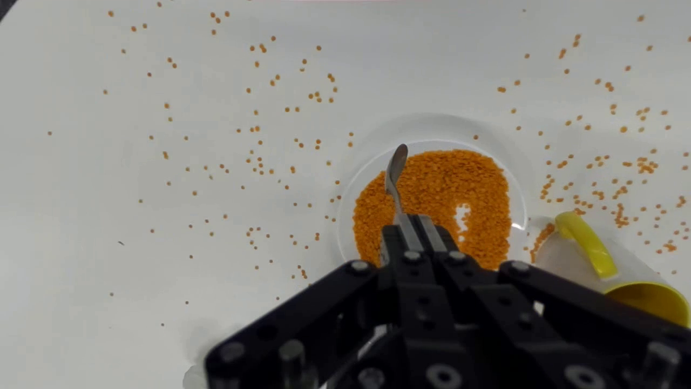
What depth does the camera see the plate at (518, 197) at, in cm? It's 35.3 cm away.
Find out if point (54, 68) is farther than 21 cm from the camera yes
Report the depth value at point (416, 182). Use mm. About 364 mm.
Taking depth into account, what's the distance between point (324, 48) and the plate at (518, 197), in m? Looks like 0.230 m.
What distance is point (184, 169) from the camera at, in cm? 39.4 cm or so.
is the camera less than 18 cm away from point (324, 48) no
